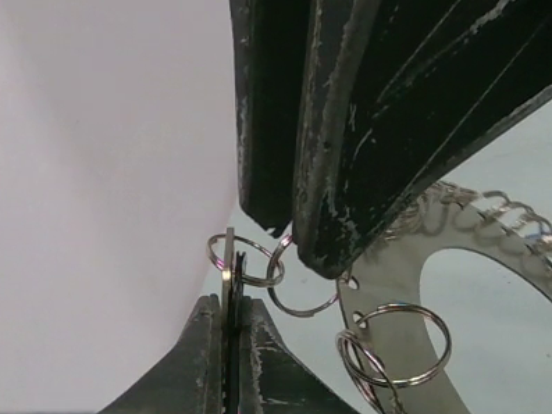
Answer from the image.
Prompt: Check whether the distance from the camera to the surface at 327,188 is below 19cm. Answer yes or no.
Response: yes

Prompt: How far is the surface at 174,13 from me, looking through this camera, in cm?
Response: 73.7cm

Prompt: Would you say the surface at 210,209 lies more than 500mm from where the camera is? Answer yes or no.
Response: yes

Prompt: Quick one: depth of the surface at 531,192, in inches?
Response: 17.7in

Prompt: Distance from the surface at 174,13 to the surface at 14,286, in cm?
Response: 37.7cm

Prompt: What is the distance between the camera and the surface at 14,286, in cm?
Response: 64.8cm

